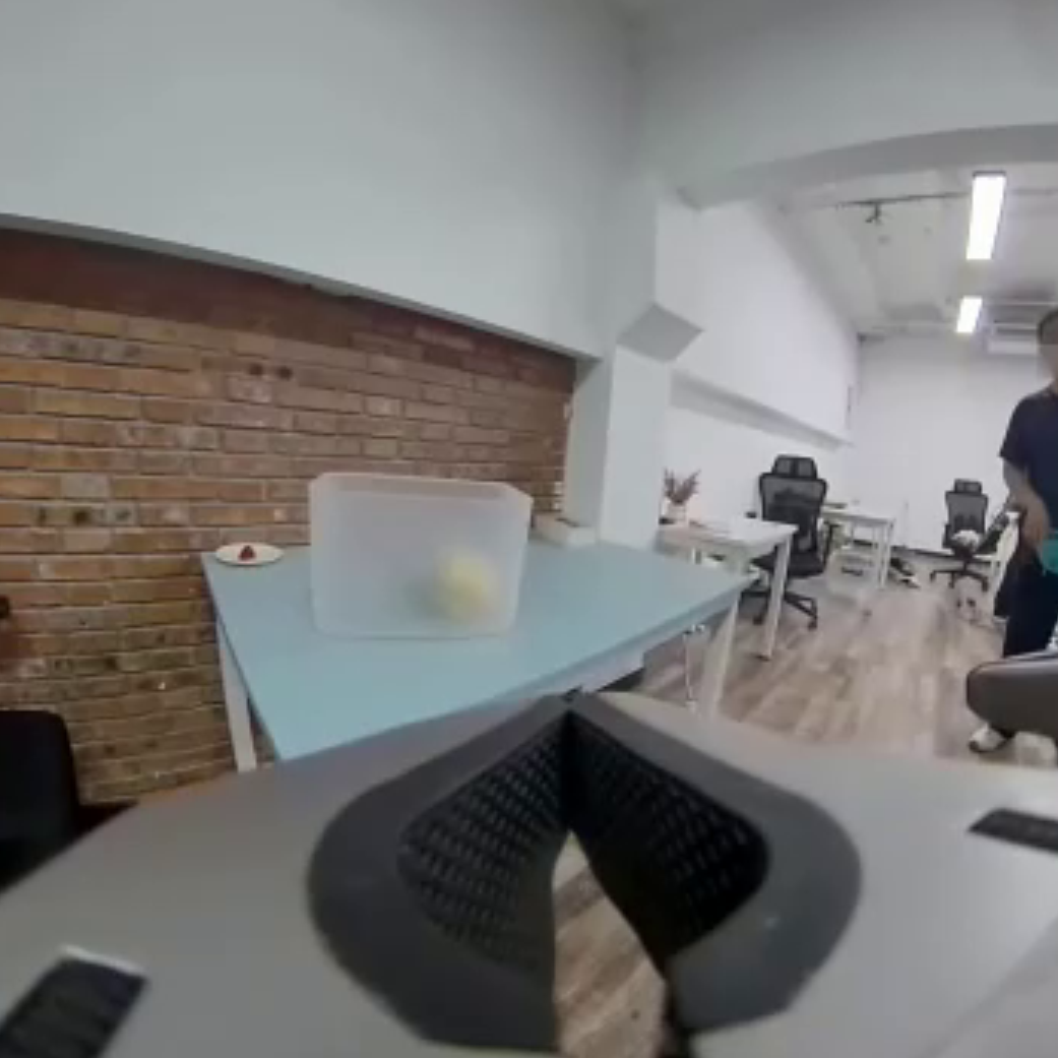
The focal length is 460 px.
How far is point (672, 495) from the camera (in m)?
2.09
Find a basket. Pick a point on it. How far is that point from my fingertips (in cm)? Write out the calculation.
Where the fingertips would meet: at (574, 683), depth ≈ 11.0 cm
Basket: at (419, 553), depth ≈ 65.9 cm
Forward = object depth − fingertip depth = 65.9 − 11.0 = 54.9 cm
Right of the fingertips ≈ -19.1 cm
Down from the fingertips ≈ 6.6 cm
Distance = √(forward² + right² + down²) = √(54.9² + (-19.1)² + 6.6²) = 58.5 cm
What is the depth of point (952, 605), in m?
3.03
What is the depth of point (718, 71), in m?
1.30
